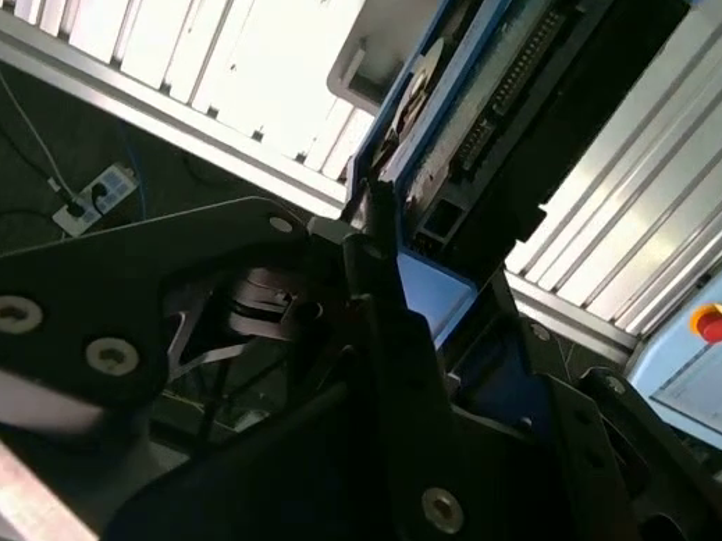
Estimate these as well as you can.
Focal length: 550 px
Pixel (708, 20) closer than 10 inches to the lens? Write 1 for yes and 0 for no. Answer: 0
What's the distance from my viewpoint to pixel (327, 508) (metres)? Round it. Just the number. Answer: 0.07
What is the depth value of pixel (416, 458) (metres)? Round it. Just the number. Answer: 0.07
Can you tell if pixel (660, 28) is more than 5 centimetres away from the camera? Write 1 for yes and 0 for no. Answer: 1
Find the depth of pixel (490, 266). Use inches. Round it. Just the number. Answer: 5
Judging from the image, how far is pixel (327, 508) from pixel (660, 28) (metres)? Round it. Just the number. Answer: 0.10
